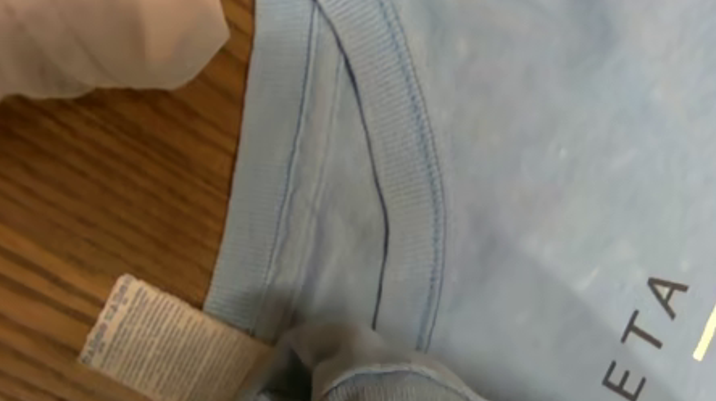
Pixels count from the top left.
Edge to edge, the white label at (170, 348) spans 2.7 centimetres.
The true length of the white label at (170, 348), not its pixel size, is 4.2 centimetres.
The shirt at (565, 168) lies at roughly 15.7 centimetres from the camera.
